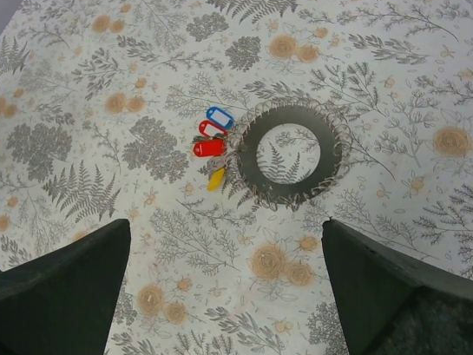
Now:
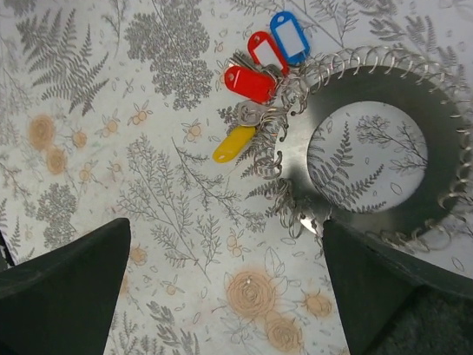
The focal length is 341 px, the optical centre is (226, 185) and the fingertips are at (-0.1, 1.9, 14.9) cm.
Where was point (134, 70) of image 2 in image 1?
[136, 174]
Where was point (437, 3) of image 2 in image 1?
[281, 74]
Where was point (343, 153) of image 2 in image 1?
[276, 157]
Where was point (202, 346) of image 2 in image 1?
[255, 317]
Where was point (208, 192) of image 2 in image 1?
[213, 217]
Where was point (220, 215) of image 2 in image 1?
[227, 226]
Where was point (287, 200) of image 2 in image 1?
[260, 195]
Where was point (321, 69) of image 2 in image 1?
[243, 124]
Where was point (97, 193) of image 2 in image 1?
[139, 260]
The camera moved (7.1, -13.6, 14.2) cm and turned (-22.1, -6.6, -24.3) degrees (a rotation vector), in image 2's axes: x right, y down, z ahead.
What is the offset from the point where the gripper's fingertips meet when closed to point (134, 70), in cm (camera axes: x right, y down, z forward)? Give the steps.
Match in image 1: (136, 174)
Lens distortion: small
Corrected for the turn = (136, 174) rotated by (22.1, 6.6, 24.3) degrees = (212, 7)
Shift in x = 212 - 134 = 78 px
Pixels from centre = 212 - 226 = -14 px
Depth = (focal length · move right - pixels from centre · move ahead) / shift = (341 · 7.1 - (-14) · 14.2) / 78 = (2421.1 - (-198.8)) / 78 = 2619.9 / 78 = 33.6 cm
Right of the camera = (x - centre x) · depth / focal length = (134 - 226) · 33.6 / 341 = -9.1 cm
Down from the camera = (y - centre y) · depth / focal length = (70 - 185) · 33.6 / 341 = -11.3 cm
From the fingertips = (right, down, depth) - fingertips = (-9.1, -11.3, 33.6) - (-0.1, 1.9, 14.9) = (-9.0, -13.2, 18.7) cm
Between the fingers? no
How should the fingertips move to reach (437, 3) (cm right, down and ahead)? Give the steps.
Match in image 1: (281, 74)
Lens distortion: small
Corrected for the turn = (281, 74) rotated by (22.1, 6.6, 24.3) degrees = (423, -51)
Shift in y = -51 - 3 = -54 px
Pixels from centre = -51 - 185 = -236 px
Depth = (focal length · move down - pixels from centre · move ahead) / shift = (341 · (-13.6) - (-236) · 14.2) / (-54) = (-4637.6 - (-3351.2)) / (-54) = -1286.4 / (-54) = 23.8 cm
Right of the camera ≈ 14.9 cm
Down from the camera ≈ -12.9 cm
From the fingertips = (right, down, depth) - fingertips = (14.9, -12.9, 23.8) - (-0.1, 1.9, 14.9) = (15.0, -14.8, 8.9) cm
Between the fingers? no
